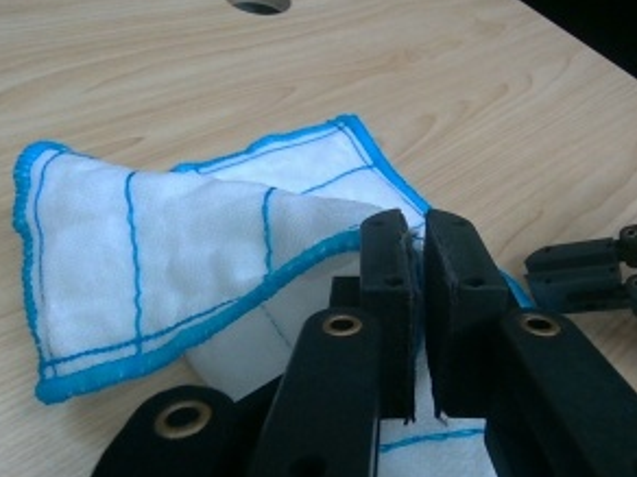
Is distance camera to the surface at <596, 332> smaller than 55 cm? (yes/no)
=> Yes.
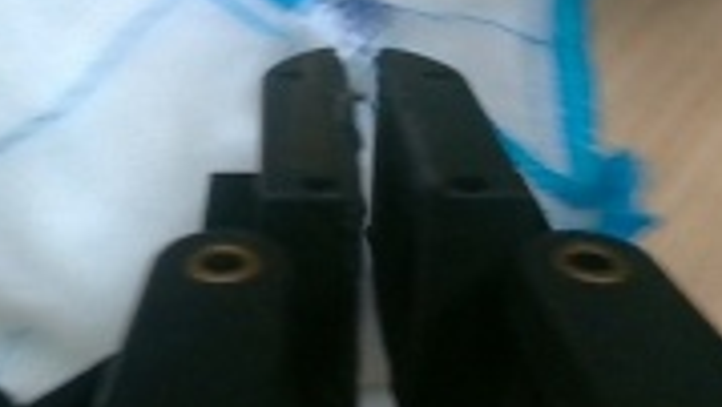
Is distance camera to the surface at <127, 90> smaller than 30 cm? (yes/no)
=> Yes.
